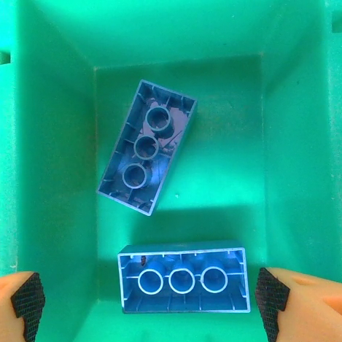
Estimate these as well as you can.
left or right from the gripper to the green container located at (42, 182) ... Left
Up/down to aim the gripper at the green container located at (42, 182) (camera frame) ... Up
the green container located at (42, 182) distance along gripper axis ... 32 millimeters
